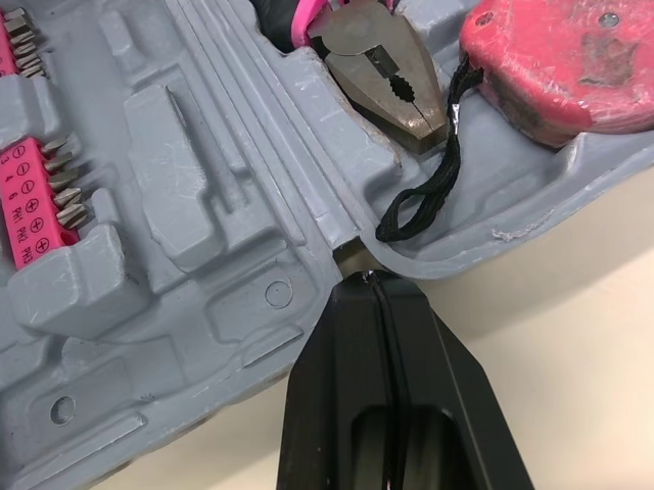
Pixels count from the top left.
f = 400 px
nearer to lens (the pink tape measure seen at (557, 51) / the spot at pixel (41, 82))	pink tape measure seen at (557, 51)
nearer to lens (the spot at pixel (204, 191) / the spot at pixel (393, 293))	spot at pixel (393, 293)
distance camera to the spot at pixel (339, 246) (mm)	100
